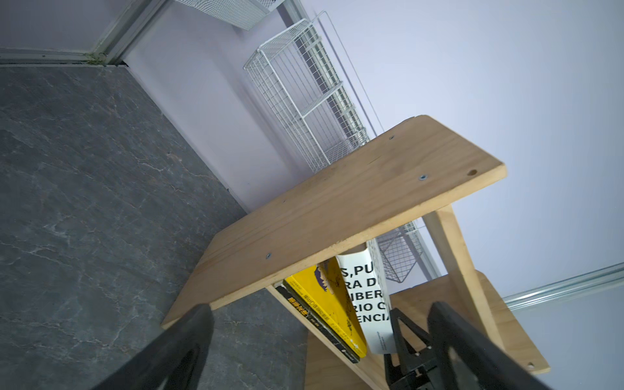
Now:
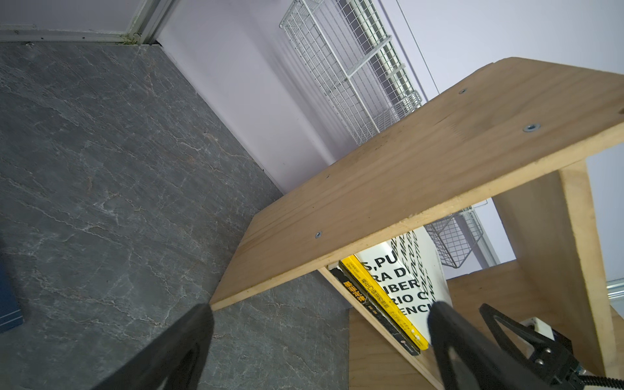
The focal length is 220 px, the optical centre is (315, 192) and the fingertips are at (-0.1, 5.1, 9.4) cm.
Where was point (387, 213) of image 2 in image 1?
[322, 238]
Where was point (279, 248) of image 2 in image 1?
[234, 268]
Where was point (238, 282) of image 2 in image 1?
[193, 300]
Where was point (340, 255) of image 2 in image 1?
[284, 275]
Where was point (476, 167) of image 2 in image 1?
[385, 205]
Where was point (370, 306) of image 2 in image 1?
[312, 319]
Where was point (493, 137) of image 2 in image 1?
[401, 182]
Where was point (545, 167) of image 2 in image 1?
[425, 209]
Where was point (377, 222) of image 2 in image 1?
[314, 246]
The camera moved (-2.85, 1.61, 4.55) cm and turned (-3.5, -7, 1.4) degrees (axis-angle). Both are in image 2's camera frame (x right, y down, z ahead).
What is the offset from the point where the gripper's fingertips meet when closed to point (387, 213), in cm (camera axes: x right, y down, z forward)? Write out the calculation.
In image 1: (322, 238)
Lens distortion: small
Without the rotation = (322, 238) rotated by (3.5, 7, -1.4) degrees = (350, 224)
Parallax in x = 350 - 387 = -37 px
Pixels from centre = 350 - 315 = 35 px
Depth = (focal length · move right - pixels from centre · move ahead) / parallax = (220 · (-2.85) - 35 · 4.55) / (-37) = (-627 - 159.25) / (-37) = -786.25 / (-37) = 21.2 cm
Right of the camera = (x - centre x) · depth / focal length = (387 - 315) · 21.2 / 220 = 6.9 cm
Down from the camera = (y - centre y) · depth / focal length = (213 - 192) · 21.2 / 220 = 2.0 cm
Offset = (right, down, depth) - fingertips = (6.9, 2.0, 21.2) - (-0.1, 5.1, 9.4) = (7.0, -3.1, 11.8) cm
Would closing now pinch that exact spot? no
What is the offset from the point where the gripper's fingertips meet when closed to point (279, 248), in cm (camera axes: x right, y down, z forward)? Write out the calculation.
In image 1: (234, 268)
Lens distortion: small, but non-square pixels can throw off triangulation
Depth by eye ≈ 30.7 cm
Right of the camera ≈ -5.0 cm
Down from the camera ≈ 7.4 cm
Offset = (right, down, depth) - fingertips = (-5.0, 7.4, 30.7) - (-0.1, 5.1, 9.4) = (-4.9, 2.3, 21.3) cm
Would closing now pinch that exact spot? no
